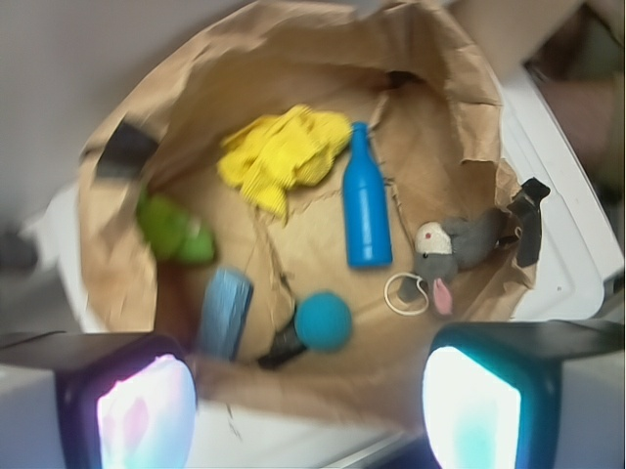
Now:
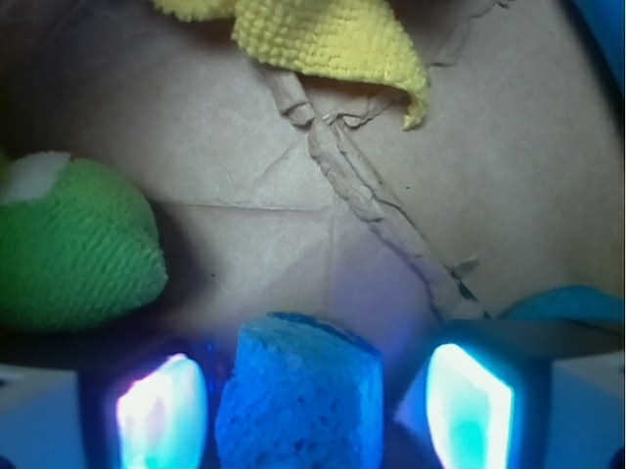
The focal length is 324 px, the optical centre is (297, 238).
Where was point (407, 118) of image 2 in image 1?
[282, 225]
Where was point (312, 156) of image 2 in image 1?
[253, 229]
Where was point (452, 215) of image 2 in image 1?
[288, 256]
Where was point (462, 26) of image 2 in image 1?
[307, 202]
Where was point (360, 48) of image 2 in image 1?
[270, 205]
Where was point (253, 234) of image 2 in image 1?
[230, 247]
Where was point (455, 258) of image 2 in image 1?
[287, 269]
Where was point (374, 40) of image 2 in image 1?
[274, 204]
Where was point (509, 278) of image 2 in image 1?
[300, 278]
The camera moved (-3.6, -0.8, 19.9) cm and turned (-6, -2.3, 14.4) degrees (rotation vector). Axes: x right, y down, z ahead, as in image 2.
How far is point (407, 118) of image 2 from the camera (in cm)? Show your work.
Match in image 1: (282, 225)
Lens distortion: small
Without the rotation = (282, 225) rotated by (6, 2.3, -14.4) degrees = (288, 194)
Shift in x = 288 - 407 = -119 px
Pixels from centre = 288 - 297 = -9 px
Depth = (focal length * move right - pixels from centre * move ahead) / shift = (324 * (-3.6) - (-9) * 19.9) / (-119) = (-1166.4 - (-179.1)) / (-119) = -987.3 / (-119) = 8.3 cm
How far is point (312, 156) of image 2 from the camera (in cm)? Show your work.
Match in image 1: (253, 229)
Lens distortion: small
Without the rotation = (253, 229) rotated by (6, 2.3, -14.4) degrees = (261, 205)
Shift in x = 261 - 312 = -51 px
Pixels from centre = 261 - 297 = -36 px
Depth = (focal length * move right - pixels from centre * move ahead) / shift = (324 * (-3.6) - (-36) * 19.9) / (-51) = (-1166.4 - (-716.4)) / (-51) = -450 / (-51) = 8.8 cm
